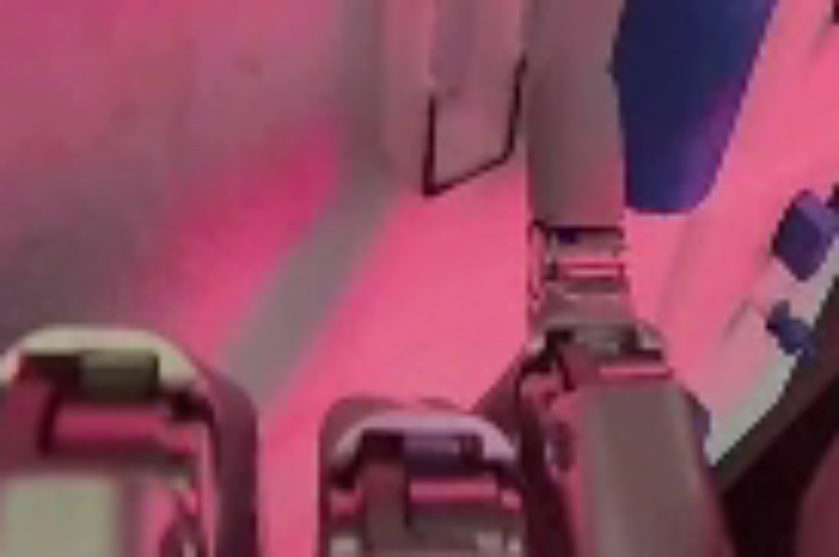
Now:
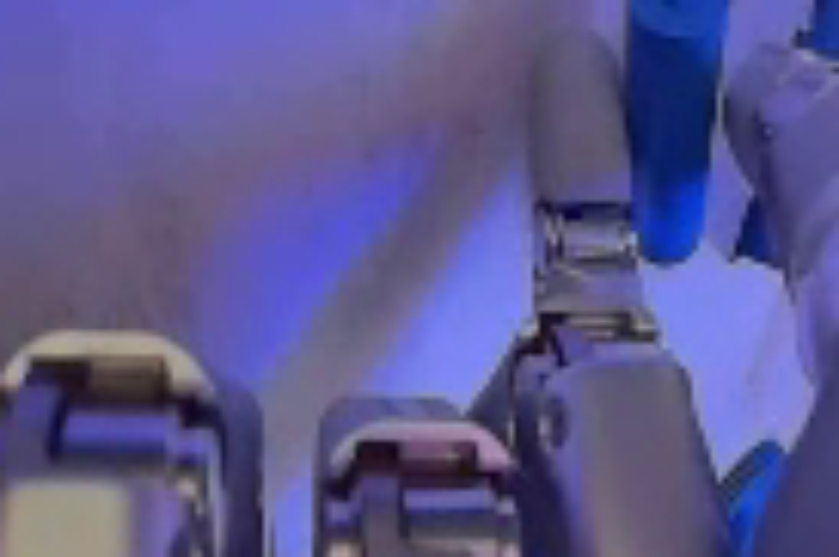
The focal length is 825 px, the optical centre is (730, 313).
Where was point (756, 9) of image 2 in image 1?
out of view
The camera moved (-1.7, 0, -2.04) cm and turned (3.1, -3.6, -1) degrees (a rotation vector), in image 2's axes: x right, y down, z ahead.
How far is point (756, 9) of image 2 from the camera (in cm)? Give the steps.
Match in image 1: out of view, so can't triangulate
Depth by eye ≈ 13.9 cm
